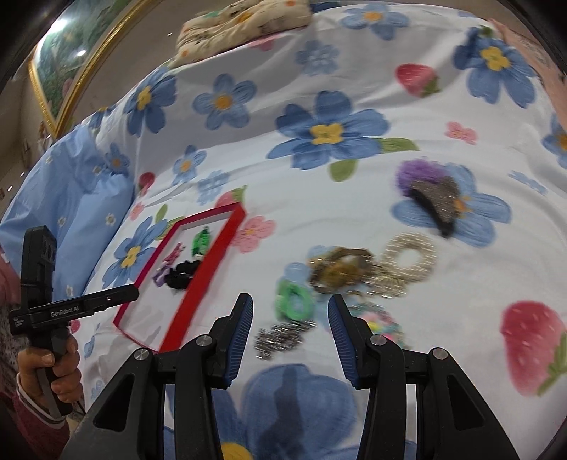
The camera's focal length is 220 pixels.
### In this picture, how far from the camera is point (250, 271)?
29.1 centimeters

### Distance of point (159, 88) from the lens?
44.8 centimeters

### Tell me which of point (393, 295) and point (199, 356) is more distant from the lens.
Point (393, 295)

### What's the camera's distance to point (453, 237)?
19.7 centimeters

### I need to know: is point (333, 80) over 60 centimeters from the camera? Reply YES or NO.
NO

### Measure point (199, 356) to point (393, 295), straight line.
18.5 centimeters

